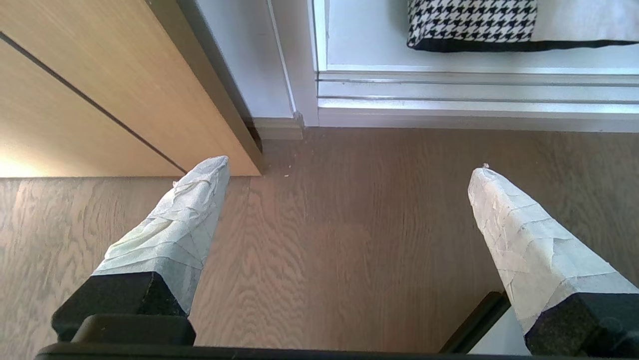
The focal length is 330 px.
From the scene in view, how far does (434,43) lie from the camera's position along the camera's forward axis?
63.2 cm

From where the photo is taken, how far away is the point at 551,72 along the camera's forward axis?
69.0 centimetres

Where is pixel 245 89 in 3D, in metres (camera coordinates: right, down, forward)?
(-0.135, -0.170, 0.585)

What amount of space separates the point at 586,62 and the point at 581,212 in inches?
12.47

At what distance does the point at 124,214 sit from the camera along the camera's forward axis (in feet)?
2.272

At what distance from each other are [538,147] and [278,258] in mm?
617

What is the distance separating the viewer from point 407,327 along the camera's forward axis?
0.619 meters

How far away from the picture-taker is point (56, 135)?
51.1 cm

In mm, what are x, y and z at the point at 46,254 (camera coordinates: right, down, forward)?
(-578, 147, 677)

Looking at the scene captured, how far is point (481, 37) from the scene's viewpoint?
61.5cm

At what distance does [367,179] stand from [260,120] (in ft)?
0.853

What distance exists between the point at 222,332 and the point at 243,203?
0.255 metres

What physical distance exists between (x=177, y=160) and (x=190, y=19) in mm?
272

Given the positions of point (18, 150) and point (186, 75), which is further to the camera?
point (18, 150)

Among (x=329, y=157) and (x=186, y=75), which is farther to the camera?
(x=329, y=157)

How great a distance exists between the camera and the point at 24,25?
0.298 meters

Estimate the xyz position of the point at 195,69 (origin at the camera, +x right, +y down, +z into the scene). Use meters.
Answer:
(-0.141, -0.129, 0.365)

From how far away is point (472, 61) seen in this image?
68.9cm

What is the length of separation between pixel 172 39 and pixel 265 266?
1.507ft

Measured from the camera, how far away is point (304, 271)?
2.136 feet
